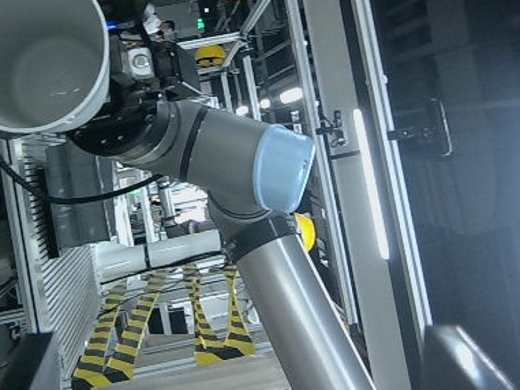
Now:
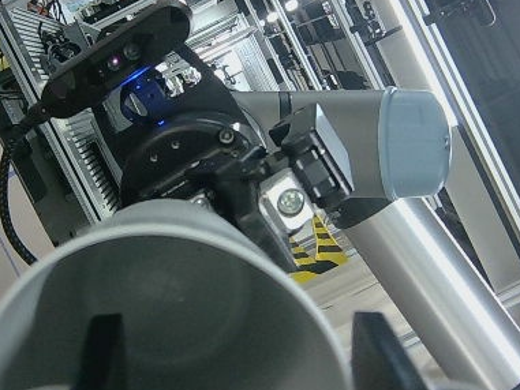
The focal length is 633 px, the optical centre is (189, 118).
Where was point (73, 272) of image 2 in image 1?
moved
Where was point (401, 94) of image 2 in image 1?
moved
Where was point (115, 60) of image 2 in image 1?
moved
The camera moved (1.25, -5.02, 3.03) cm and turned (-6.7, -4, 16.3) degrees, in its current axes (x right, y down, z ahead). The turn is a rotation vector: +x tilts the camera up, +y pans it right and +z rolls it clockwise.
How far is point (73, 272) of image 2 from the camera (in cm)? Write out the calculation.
Same point in image 1: it moved, so can't triangulate
Depth by eye ≈ 18.5 cm
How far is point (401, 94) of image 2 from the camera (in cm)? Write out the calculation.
Same point in image 1: it moved, so can't triangulate
Depth by eye ≈ 41.5 cm
